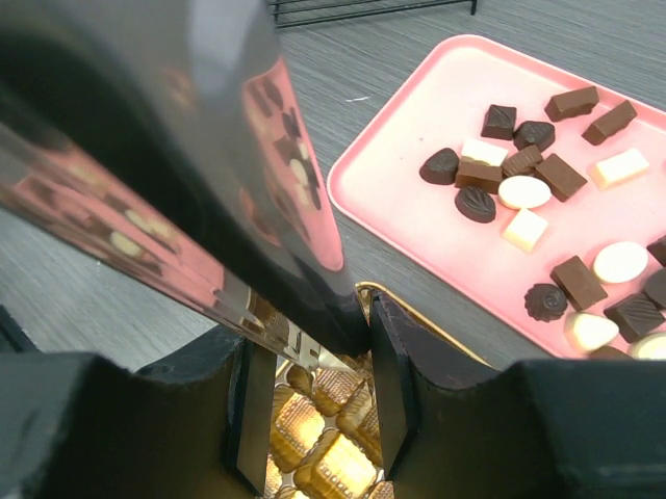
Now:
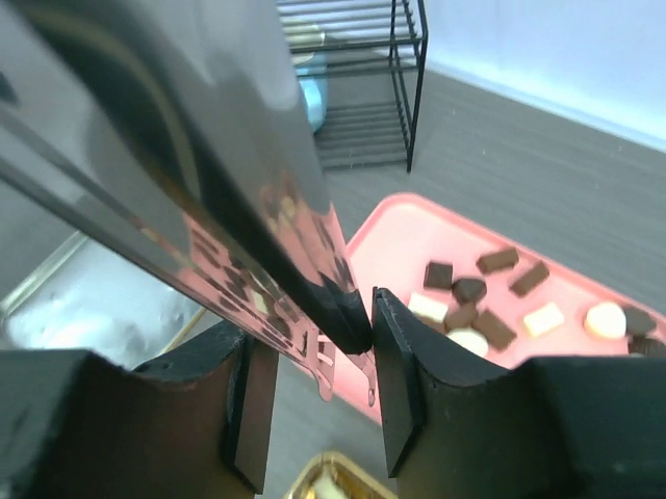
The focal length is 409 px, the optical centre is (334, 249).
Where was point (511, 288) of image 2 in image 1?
[585, 134]
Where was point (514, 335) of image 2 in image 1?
[584, 181]
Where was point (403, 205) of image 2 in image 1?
[463, 48]
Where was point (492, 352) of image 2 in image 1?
[555, 201]
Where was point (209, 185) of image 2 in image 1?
moved
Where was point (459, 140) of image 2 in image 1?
out of view
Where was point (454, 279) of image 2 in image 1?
[517, 124]
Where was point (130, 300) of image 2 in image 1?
hidden
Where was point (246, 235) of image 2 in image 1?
moved
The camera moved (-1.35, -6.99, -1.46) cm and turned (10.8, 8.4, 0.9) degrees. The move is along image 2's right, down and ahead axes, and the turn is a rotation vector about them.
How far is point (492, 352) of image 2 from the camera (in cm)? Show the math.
Match in image 1: (555, 201)
Lens distortion: small
With the camera's turn undone = (555, 201) rotated by (-10.8, -8.4, -0.9) degrees = (482, 276)
Disparity in y = 276 - 352 = -76 px
Pixels from centre = 276 - 249 = 27 px
Depth = (focal length * move down - pixels from centre * move ahead) / disparity = (409 * (-6.99) - 27 * (-1.46)) / (-76) = (-2858.91 - (-39.42)) / (-76) = -2819.49 / (-76) = 37.1 cm
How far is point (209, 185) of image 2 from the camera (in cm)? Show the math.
Match in image 1: it moved, so can't triangulate
Estimated depth ~ 5.7 cm
